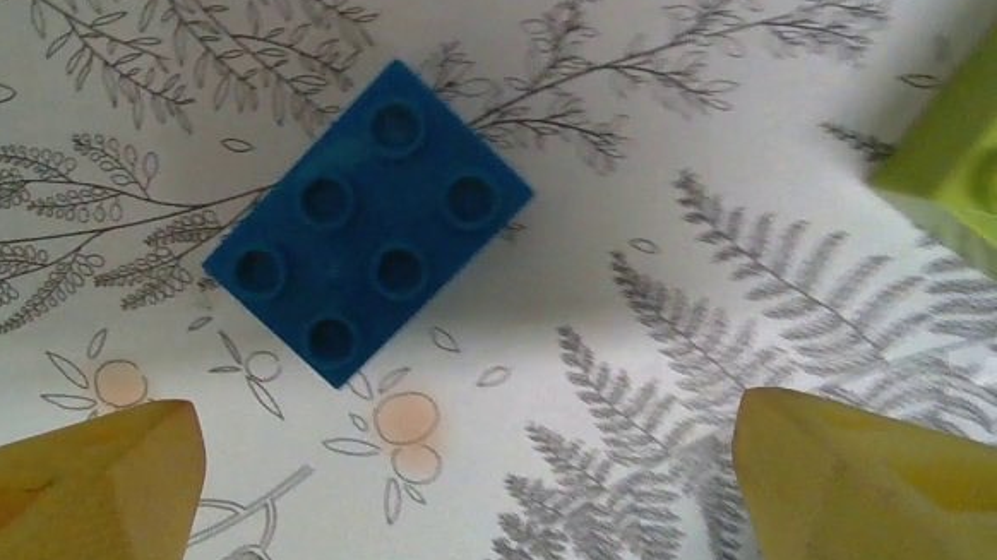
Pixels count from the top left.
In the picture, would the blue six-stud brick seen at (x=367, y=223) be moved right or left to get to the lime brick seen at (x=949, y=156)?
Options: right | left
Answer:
right
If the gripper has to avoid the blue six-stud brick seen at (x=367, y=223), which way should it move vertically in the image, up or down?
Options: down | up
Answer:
down
